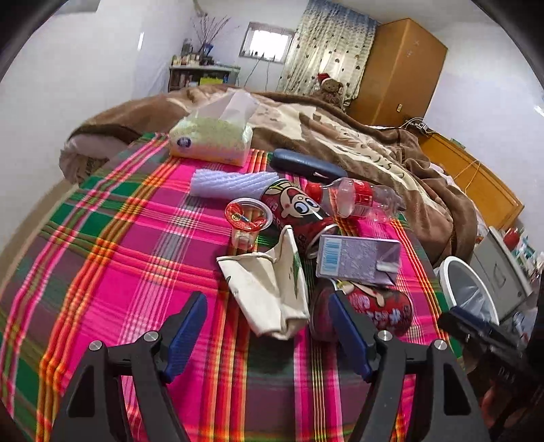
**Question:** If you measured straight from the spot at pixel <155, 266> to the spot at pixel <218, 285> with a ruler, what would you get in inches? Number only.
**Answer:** 2.4

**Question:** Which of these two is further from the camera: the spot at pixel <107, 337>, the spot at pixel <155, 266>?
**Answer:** spot at pixel <155, 266>

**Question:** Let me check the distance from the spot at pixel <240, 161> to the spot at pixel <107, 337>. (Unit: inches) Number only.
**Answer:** 11.9

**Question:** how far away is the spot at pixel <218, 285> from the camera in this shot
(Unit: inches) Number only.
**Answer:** 6.9

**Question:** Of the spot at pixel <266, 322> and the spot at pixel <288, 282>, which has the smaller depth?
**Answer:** spot at pixel <266, 322>

